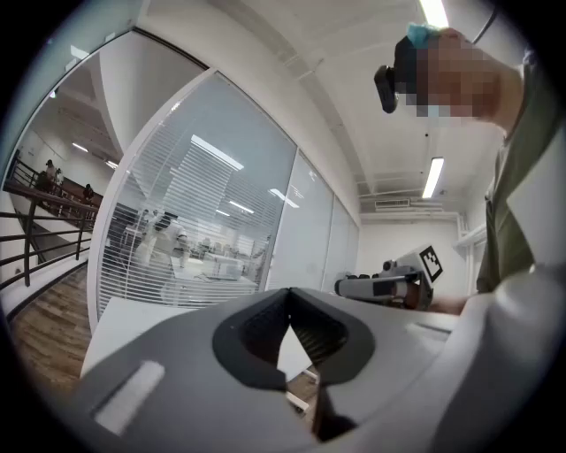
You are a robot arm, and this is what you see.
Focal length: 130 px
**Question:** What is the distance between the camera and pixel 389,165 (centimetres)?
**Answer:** 226.2 centimetres

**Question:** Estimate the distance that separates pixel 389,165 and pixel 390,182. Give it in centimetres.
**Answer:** 60.9 centimetres

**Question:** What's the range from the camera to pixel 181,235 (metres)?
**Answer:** 0.611 metres

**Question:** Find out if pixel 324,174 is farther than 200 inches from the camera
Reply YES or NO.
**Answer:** NO

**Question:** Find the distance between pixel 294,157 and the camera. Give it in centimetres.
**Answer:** 129.8 centimetres

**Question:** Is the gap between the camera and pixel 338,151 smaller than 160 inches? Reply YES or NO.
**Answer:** YES

